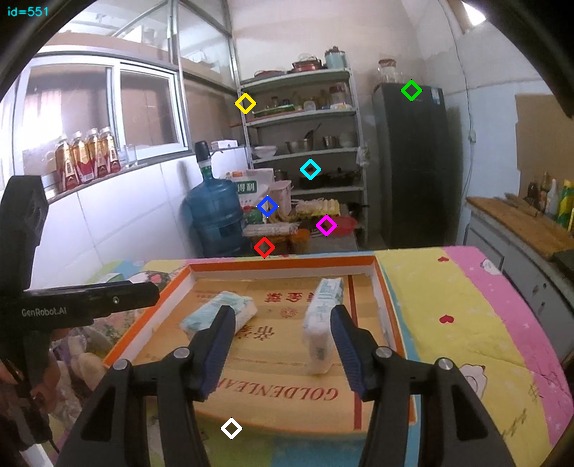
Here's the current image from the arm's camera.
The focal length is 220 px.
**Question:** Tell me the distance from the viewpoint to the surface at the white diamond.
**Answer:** About 13.6 centimeters

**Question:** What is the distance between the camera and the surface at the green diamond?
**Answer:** About 111.7 centimeters

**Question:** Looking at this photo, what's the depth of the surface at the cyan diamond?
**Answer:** About 197.2 centimeters

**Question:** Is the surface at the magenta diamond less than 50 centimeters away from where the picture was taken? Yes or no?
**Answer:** No

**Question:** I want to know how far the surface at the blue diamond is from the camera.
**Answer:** About 142.0 centimeters

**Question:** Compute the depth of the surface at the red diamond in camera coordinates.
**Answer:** About 104.6 centimeters

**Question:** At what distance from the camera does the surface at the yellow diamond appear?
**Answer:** About 171.7 centimeters

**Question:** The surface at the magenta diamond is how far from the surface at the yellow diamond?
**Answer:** About 148.5 centimeters

